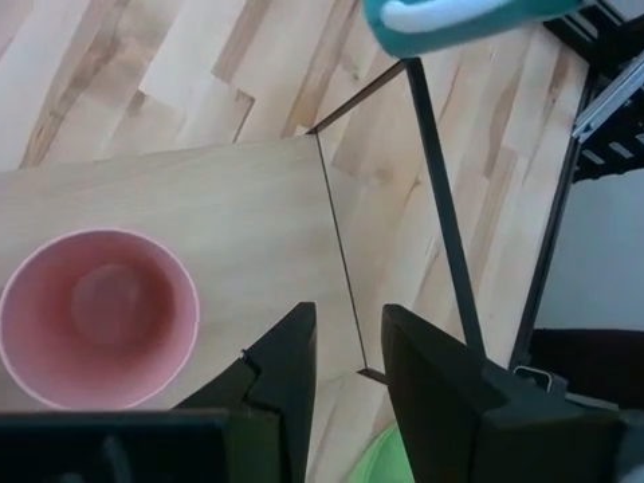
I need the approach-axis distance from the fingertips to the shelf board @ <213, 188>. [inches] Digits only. 8.7
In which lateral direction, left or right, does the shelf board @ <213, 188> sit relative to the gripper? left
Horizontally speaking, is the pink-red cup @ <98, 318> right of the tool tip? No.
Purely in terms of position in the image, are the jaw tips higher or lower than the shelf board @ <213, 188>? Lower.
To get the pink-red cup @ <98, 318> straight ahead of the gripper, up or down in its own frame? down
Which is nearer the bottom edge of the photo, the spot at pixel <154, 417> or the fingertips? The spot at pixel <154, 417>.
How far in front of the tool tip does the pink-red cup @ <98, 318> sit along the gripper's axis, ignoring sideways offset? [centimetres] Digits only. 15.5
